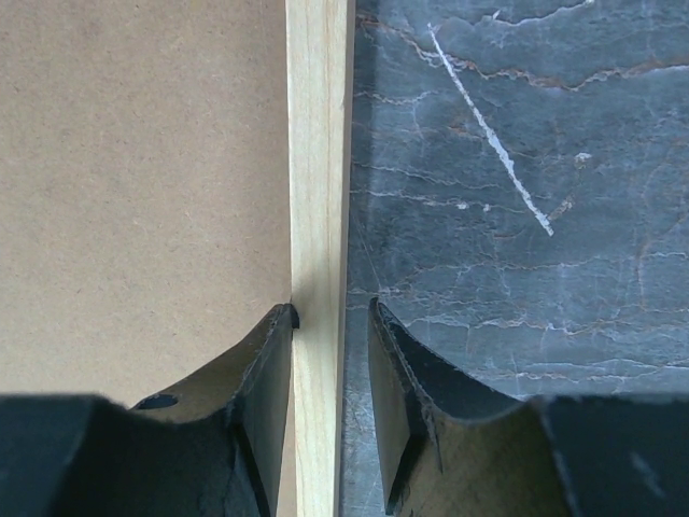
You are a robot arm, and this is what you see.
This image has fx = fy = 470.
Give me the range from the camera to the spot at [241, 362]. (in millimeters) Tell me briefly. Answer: In this image, the depth of the spot at [241, 362] is roughly 94 mm.
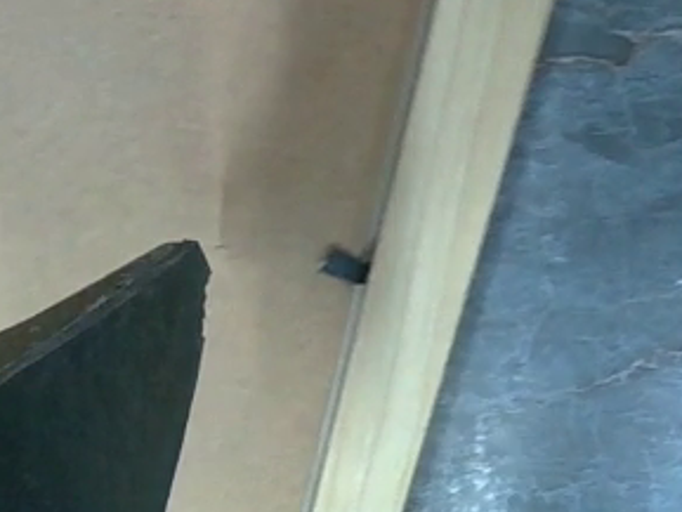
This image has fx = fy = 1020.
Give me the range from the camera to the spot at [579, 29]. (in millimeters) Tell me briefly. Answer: In this image, the depth of the spot at [579, 29] is roughly 151 mm.
